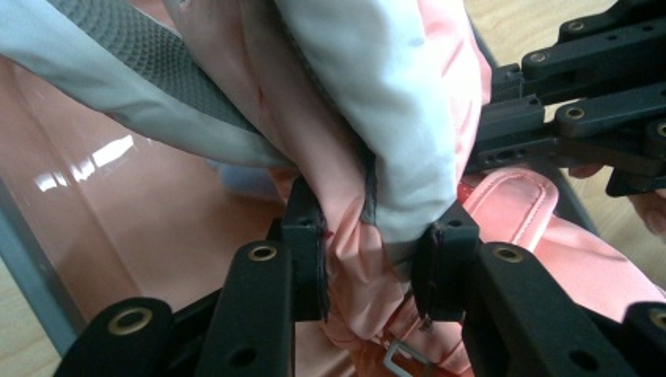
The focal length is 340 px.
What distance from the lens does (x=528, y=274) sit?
67 mm

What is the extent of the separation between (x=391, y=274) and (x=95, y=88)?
8.2 centimetres

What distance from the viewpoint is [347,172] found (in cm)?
8.2

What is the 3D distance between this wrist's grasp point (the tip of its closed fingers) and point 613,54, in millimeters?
99

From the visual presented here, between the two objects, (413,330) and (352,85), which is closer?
(352,85)

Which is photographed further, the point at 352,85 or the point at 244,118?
the point at 244,118

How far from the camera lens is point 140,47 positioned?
0.262 ft

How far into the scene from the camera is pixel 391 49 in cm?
6.0

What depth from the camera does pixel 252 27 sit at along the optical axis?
0.232 ft

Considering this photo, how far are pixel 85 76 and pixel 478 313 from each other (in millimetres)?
99

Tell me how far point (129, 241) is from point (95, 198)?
0.025 meters

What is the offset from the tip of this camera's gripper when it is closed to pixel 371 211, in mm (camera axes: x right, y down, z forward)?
(-1, -1, -29)

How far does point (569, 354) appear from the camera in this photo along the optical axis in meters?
0.050

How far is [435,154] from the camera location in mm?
74

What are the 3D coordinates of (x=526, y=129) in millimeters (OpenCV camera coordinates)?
(66, -20, 114)

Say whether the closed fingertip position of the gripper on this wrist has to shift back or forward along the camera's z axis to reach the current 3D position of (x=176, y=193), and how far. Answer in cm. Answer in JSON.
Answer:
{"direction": "forward", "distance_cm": 6.1}

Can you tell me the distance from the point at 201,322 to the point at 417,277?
0.170ft

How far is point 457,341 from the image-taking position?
0.086m

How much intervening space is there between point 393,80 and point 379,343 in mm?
74

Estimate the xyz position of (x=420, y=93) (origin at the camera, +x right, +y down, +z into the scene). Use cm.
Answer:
(1.7, -1.8, 6.6)

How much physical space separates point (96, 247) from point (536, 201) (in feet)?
0.570

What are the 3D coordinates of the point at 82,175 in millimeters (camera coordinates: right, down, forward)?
(-117, -6, 158)

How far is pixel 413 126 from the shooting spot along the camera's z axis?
0.069 m

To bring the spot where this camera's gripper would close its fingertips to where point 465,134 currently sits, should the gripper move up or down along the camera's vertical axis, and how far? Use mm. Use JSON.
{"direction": "up", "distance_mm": 20}

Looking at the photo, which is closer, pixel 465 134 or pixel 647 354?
pixel 647 354
